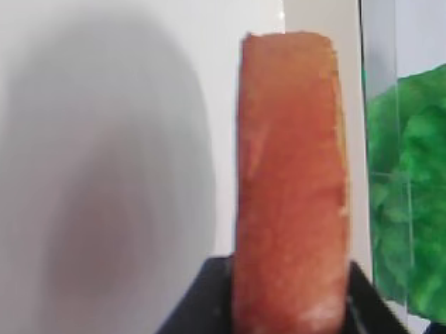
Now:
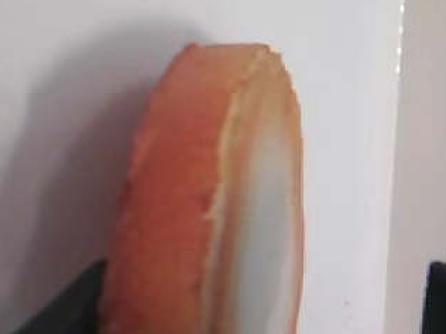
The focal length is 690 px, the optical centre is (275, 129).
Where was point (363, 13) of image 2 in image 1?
out of view
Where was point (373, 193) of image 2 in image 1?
hidden
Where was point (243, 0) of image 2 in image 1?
out of view
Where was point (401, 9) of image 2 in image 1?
out of view
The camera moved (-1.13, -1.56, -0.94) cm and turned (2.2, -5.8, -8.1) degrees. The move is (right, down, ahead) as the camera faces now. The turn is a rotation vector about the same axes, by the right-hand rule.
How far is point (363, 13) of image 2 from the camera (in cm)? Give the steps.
Same point in image 1: out of view, so can't triangulate
Depth ≈ 21.0 cm
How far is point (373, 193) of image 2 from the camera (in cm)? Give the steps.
Same point in image 1: hidden, so can't triangulate
Depth ≈ 23.5 cm
